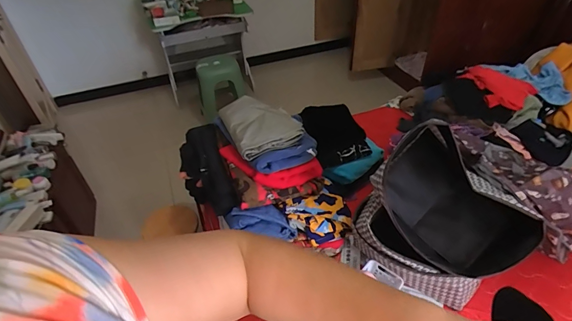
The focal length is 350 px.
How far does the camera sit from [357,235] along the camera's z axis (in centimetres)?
115.9

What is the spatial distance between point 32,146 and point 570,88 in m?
2.523

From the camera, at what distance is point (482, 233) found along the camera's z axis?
1079 mm

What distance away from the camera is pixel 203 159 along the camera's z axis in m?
1.393

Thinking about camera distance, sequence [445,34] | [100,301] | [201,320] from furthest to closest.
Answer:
[445,34], [201,320], [100,301]

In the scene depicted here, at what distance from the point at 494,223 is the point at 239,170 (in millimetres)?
838

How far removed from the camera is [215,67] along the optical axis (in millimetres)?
2324

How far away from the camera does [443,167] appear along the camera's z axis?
3.627ft

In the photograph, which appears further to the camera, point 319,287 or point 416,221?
point 416,221

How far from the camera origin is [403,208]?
1138 mm

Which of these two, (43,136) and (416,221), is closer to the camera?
(416,221)

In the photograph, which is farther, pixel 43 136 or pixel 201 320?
pixel 43 136

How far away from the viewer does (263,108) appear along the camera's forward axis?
135.7cm

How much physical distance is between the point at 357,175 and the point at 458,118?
0.594 metres

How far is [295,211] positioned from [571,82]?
1432mm

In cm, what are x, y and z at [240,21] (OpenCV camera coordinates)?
(-30.9, -94.6, 237.9)

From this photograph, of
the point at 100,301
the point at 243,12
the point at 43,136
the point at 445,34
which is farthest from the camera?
the point at 243,12

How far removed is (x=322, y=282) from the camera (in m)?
0.358

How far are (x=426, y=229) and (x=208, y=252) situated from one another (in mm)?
937

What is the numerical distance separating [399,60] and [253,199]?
1.964 metres

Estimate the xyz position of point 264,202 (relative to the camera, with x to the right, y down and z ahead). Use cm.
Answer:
(-7.5, 14.8, 121.6)

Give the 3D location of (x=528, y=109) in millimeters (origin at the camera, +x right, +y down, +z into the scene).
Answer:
(1065, -222, 1536)

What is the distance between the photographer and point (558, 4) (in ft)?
5.999
